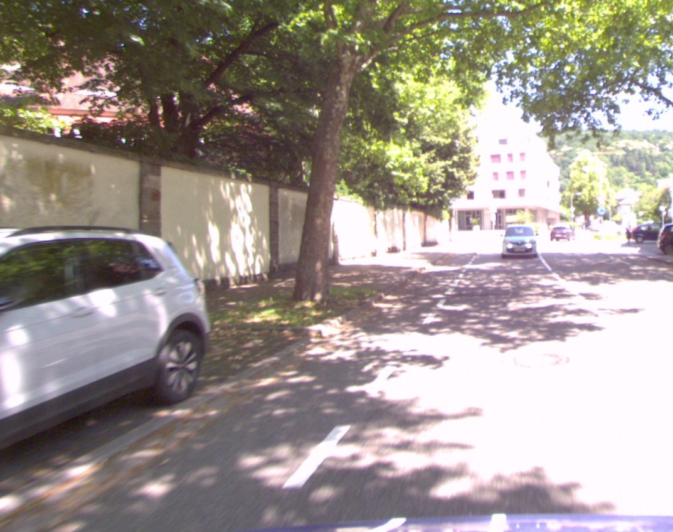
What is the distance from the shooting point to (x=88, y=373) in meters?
4.76

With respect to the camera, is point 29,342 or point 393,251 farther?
point 393,251

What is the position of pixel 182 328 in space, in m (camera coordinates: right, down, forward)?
(-1.26, 0.55, 5.81)

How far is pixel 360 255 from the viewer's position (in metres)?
25.1

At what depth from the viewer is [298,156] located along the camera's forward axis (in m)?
17.9

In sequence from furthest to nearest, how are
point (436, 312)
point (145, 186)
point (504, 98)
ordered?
point (504, 98) → point (145, 186) → point (436, 312)

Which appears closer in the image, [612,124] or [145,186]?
[145,186]

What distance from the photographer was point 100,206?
11.1 meters

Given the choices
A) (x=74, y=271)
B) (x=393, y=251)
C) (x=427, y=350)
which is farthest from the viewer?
(x=393, y=251)

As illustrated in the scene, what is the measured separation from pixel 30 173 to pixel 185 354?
5175mm

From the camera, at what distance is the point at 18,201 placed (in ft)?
31.4

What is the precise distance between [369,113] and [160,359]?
12.5 metres

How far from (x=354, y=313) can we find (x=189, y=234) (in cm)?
442

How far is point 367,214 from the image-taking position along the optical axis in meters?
26.0

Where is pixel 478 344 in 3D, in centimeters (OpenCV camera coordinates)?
(204, 113, 793)

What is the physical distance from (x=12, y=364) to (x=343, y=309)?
24.5 ft

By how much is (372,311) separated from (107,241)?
4.73 meters

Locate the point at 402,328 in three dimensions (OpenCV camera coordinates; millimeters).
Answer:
(1198, 1054, 9741)

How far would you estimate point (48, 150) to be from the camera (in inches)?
392

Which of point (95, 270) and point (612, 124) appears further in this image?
point (612, 124)

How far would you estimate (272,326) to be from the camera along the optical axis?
992 centimetres

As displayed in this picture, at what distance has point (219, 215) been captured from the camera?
14.6 metres

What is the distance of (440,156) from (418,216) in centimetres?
438
